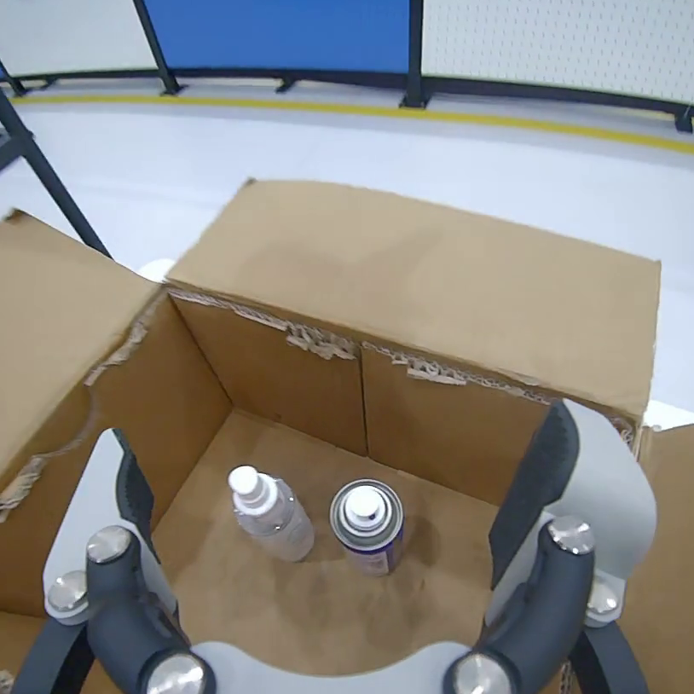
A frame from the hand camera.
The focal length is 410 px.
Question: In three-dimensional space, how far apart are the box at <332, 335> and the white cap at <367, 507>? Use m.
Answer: 0.106 metres

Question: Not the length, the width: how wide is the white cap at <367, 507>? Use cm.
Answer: 2.6 centimetres

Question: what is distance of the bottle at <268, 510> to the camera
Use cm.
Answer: 24.2 centimetres

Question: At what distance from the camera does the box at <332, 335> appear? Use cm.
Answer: 25.3 centimetres

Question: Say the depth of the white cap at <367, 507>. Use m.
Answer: 0.248 metres

